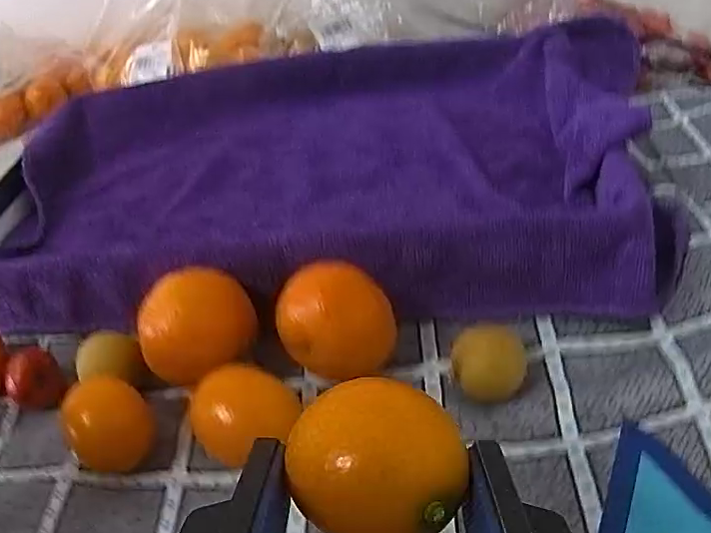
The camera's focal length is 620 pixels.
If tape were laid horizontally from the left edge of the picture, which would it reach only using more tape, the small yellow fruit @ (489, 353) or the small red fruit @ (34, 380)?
the small yellow fruit
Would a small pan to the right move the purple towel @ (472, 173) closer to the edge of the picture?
no
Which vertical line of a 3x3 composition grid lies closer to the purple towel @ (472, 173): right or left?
right
